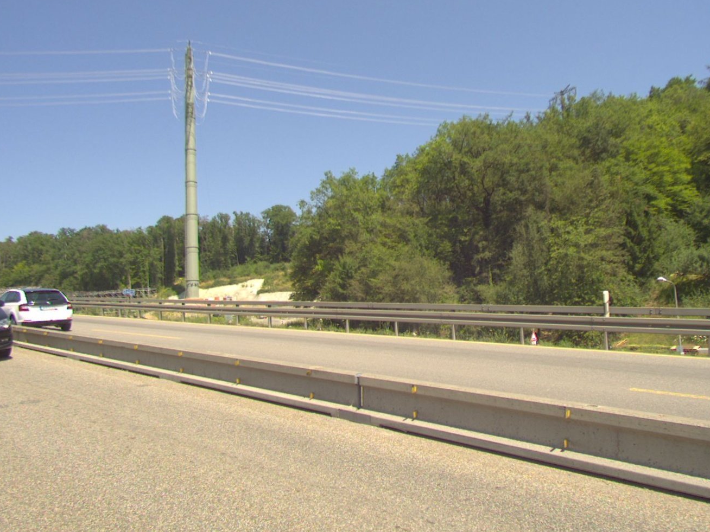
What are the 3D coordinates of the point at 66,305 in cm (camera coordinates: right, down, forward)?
(-884, 120, 1701)

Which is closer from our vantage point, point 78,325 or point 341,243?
point 78,325

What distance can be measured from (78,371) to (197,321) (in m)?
15.0

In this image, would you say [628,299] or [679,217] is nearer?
[628,299]

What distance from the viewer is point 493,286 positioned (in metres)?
60.3

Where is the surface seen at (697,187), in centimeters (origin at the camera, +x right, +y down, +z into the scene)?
(4084, -911, 6306)

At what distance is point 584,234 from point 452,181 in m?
21.8

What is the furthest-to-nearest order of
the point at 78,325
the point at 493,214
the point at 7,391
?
1. the point at 493,214
2. the point at 78,325
3. the point at 7,391

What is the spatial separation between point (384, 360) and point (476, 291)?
2007 inches

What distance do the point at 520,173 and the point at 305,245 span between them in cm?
3406

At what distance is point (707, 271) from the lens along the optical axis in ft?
153

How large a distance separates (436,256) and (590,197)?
2132cm

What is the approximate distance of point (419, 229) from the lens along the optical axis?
65.4 m

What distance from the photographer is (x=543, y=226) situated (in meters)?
47.4

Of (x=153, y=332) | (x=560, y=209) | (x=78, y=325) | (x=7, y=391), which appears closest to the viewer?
(x=7, y=391)

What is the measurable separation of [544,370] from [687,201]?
61641 mm

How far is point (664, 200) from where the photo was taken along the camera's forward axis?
57.6 metres

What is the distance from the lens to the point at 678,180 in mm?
59056

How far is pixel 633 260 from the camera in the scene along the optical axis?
4988 centimetres

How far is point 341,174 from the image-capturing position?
77615mm

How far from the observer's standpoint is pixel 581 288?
4632cm

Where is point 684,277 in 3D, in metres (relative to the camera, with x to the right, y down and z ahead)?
(30.47, 1.01, 48.76)
